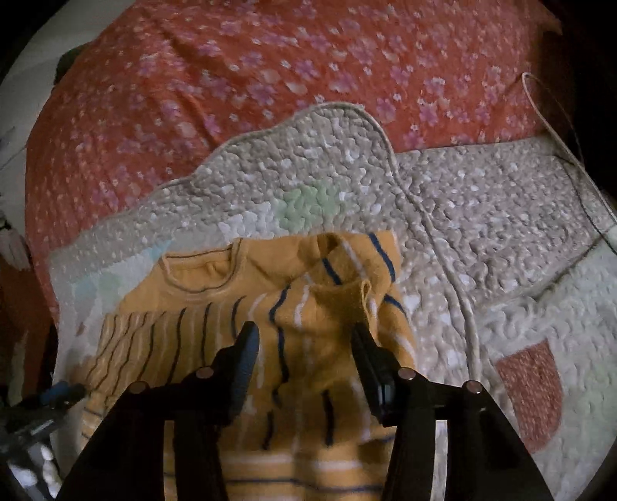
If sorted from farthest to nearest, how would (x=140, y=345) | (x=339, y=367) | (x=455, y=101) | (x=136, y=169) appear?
1. (x=136, y=169)
2. (x=455, y=101)
3. (x=140, y=345)
4. (x=339, y=367)

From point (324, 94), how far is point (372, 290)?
25.5 cm

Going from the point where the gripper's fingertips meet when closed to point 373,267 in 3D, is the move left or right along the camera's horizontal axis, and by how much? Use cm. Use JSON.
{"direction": "right", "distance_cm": 4.5}

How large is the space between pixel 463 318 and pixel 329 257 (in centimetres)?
11.4

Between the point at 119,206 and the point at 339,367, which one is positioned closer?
the point at 339,367

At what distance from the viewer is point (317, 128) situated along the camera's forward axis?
0.856 feet

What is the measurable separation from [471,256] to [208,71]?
384 millimetres

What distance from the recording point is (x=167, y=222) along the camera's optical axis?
0.330m

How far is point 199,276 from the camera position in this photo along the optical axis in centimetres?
27.3

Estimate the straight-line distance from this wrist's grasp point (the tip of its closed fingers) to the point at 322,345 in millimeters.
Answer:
28

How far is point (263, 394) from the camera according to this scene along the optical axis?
0.465 feet

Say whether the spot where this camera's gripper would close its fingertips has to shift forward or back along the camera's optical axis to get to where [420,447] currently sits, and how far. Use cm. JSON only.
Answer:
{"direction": "back", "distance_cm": 8.4}

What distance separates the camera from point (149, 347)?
0.205 meters

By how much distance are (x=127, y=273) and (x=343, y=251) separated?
1.255ft

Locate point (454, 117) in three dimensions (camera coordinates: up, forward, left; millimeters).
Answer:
(221, 252, -225)

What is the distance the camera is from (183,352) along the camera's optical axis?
0.639ft

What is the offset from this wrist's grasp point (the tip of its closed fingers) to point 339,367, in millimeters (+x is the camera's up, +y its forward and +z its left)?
(-27, 5, -20)

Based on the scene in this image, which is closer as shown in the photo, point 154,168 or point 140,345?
point 140,345

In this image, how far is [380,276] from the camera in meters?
0.151

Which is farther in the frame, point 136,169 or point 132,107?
point 136,169

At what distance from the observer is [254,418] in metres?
0.130

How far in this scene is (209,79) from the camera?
0.747 feet

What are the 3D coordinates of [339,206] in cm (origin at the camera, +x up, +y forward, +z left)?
(6.5, 26.2, -3.9)

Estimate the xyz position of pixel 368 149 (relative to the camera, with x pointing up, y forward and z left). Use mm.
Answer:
(143, 264, -79)

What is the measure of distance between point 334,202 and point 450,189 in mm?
142

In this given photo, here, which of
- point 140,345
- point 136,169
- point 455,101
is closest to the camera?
point 140,345

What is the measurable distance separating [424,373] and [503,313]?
9.3 cm
